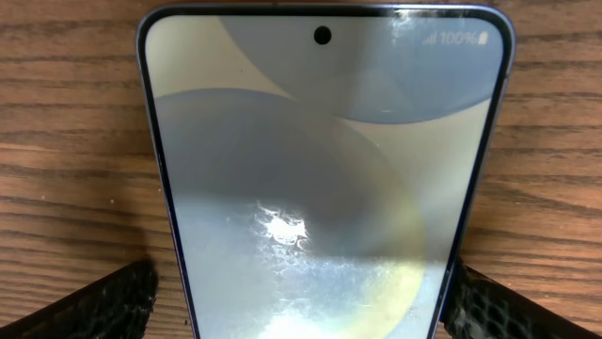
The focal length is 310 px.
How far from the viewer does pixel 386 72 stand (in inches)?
2.48

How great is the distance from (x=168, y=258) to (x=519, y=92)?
105mm

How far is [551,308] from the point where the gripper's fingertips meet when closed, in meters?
0.09

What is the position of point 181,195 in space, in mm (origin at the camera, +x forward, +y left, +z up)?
(77, 30, -6)

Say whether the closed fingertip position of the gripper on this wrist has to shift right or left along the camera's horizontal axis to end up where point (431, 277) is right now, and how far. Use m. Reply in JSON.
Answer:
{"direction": "right", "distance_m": 0.038}

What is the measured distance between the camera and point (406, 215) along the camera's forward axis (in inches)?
3.07

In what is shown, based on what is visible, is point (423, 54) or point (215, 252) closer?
point (423, 54)

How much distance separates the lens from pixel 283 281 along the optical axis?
88 millimetres

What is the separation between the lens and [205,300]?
0.306 ft

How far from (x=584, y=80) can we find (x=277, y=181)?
75 mm

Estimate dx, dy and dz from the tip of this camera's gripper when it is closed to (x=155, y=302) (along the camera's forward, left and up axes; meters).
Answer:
(0.006, 0.048, -0.010)

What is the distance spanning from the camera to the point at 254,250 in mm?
84

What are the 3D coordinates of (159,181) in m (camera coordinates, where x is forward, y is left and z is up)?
(0.082, 0.038, -0.003)

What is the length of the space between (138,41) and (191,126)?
0.02 m

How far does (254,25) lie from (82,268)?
0.299ft

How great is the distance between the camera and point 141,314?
8.9cm

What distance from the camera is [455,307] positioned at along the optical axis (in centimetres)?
9.0

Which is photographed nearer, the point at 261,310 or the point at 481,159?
the point at 481,159

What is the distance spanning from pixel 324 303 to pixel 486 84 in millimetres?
72

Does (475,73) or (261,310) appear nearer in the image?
(475,73)

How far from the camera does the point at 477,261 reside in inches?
3.64

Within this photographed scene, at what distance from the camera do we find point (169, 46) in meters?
0.06

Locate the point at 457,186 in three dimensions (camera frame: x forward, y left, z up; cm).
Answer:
(7.5, -3.8, -0.4)
